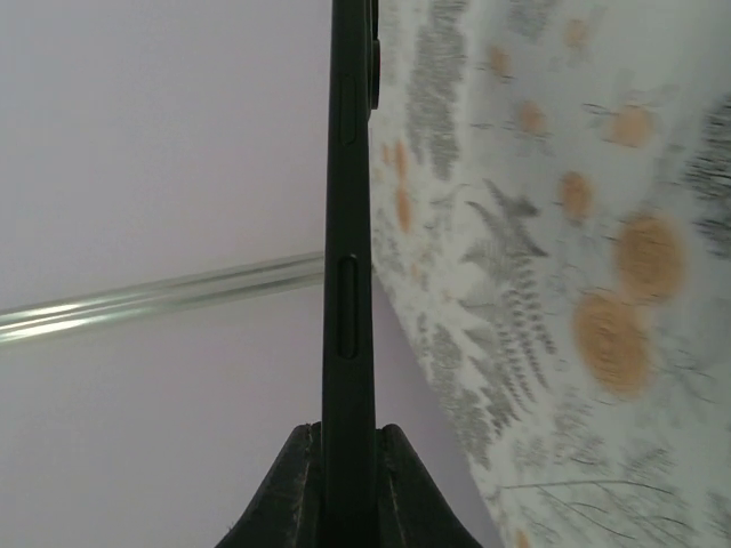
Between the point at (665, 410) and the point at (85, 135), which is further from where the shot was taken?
point at (85, 135)
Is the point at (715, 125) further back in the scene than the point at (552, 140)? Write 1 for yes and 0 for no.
0
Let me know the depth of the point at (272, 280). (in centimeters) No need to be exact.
60
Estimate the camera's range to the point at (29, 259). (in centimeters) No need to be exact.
51
